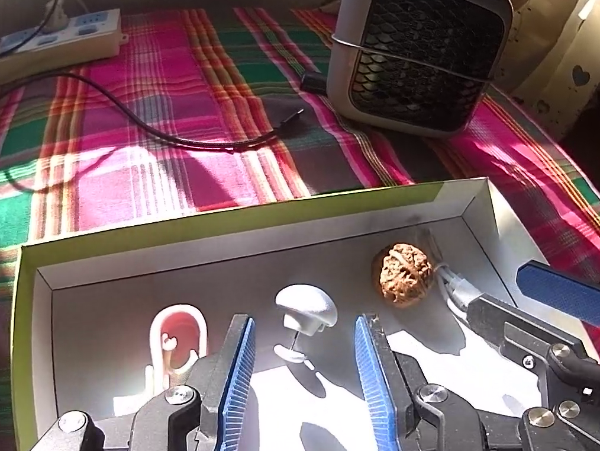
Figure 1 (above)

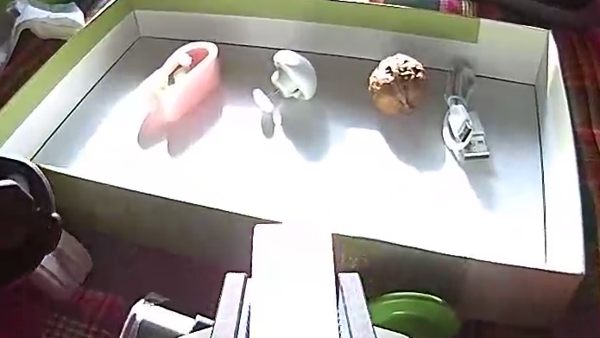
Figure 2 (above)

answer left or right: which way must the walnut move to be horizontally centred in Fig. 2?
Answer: left
